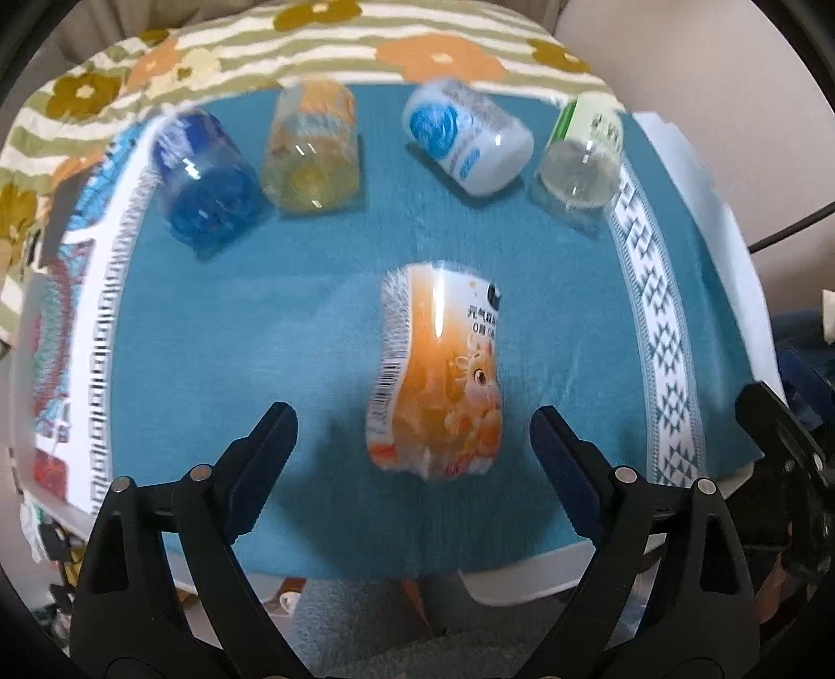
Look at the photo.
Input: I want the one farther from the camera, the yellow-orange cup at pixel (312, 156) or the orange cartoon-label cup at pixel (436, 376).
Output: The yellow-orange cup is further away.
Input: In the real world, how long is the orange cartoon-label cup at pixel (436, 376)?
Output: I'd guess 8.5 cm.
Input: The orange cartoon-label cup at pixel (436, 376) width?
Output: About 4.8 cm, judging by the image.
Input: how far between the blue cup at pixel (208, 188) and the orange cartoon-label cup at pixel (436, 376)
Output: About 16.3 cm, straight-line.
Input: Say the depth of the white-blue cup at pixel (466, 140).
Output: I'd estimate 16.8 cm.
